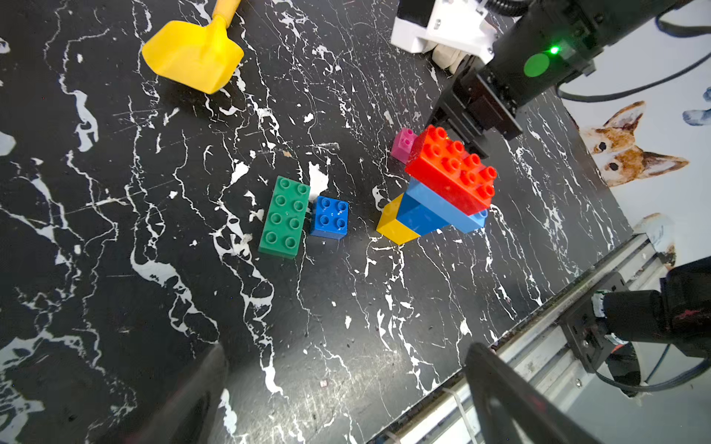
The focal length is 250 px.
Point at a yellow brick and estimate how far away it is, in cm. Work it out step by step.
Pixel: (391, 227)
Edges: (386, 205), (402, 243)
Size in pixels = √((402 − 386)² + (243 − 205)²) = 41 px
Physical size ≈ 4.2 cm
Depth = focal length × physical size / size in pixels = 250 × 4.2 / 41 = 25.6 cm
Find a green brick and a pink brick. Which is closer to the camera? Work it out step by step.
Green brick: pixel (280, 242), depth ≈ 20.6 cm
Pink brick: pixel (406, 136), depth ≈ 29.7 cm
Compare the depths: 20.6 < 29.7
Closer to the camera: green brick
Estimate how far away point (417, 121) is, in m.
0.35
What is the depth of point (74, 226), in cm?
17.3
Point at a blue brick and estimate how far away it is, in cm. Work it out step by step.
Pixel: (329, 215)
Edges: (328, 237), (332, 199)
Size in pixels = √((332 − 328)² + (237 − 199)²) = 38 px
Physical size ≈ 3.4 cm
Depth = focal length × physical size / size in pixels = 250 × 3.4 / 38 = 22.4 cm
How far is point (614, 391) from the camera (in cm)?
33.8
